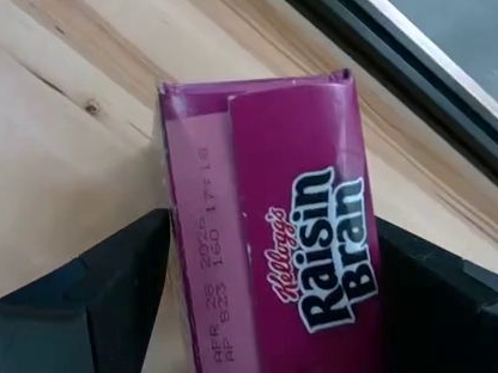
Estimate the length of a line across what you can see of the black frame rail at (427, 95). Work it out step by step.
True span ≈ 2.8 cm
Edge pixels: (414, 111), (448, 73)
Apparent span = √((448 − 414)² + (111 − 73)²) = 51 px
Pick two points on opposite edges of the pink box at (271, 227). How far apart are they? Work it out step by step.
True span ≈ 4.0 cm
Edge pixels: (176, 238), (373, 216)
Apparent span = √((373 − 176)² + (238 − 216)²) = 198 px
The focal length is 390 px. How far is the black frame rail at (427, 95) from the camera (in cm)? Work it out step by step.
Depth = focal length × true span ÷ apparent span = 390 × 2.8 ÷ 51 = 21.4 cm
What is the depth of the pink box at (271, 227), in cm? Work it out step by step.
Depth = focal length × true span ÷ apparent span = 390 × 4.0 ÷ 198 = 7.9 cm
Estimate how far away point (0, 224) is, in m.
0.176
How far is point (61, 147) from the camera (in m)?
0.185
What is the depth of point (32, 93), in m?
0.184
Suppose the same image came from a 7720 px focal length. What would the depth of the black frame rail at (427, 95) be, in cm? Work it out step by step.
Depth = focal length × true span ÷ apparent span = 7720 × 2.8 ÷ 51 = 423.8 cm
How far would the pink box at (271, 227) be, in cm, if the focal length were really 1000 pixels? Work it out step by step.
Depth = focal length × true span ÷ apparent span = 1000 × 4.0 ÷ 198 = 20.2 cm
